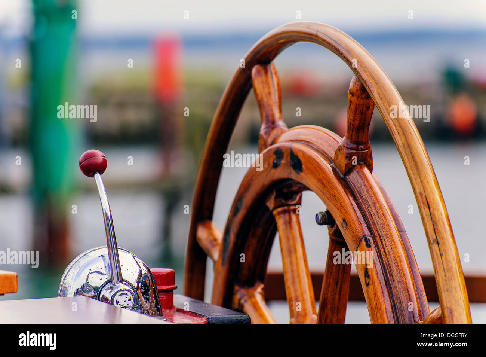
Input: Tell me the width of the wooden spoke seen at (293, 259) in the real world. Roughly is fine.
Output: My estimate is 0.03 m.
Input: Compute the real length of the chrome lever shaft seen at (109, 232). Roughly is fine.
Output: That's around 0.13 m.
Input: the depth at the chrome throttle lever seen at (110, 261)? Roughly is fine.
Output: 1.03 m.
